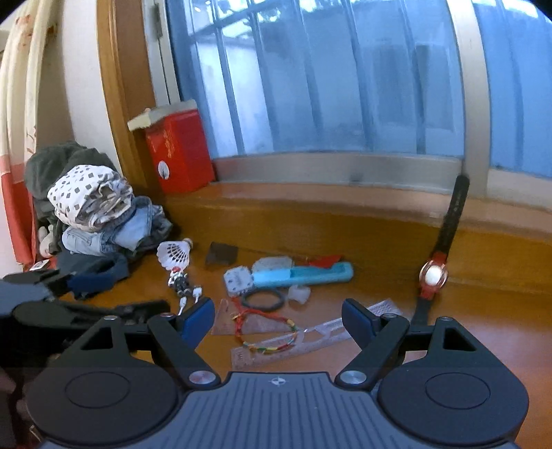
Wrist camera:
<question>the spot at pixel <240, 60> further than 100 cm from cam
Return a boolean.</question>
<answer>false</answer>
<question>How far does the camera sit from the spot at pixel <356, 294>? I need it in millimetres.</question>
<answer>roughly 331 mm</answer>
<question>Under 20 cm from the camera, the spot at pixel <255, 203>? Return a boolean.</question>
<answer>false</answer>
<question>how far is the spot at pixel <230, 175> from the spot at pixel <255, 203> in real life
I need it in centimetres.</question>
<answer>roughly 21.5 cm</answer>
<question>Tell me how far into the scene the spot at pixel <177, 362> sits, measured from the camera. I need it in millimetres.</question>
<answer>roughly 62 mm</answer>
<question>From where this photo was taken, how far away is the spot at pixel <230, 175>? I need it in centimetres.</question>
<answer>roughly 60.8 cm</answer>
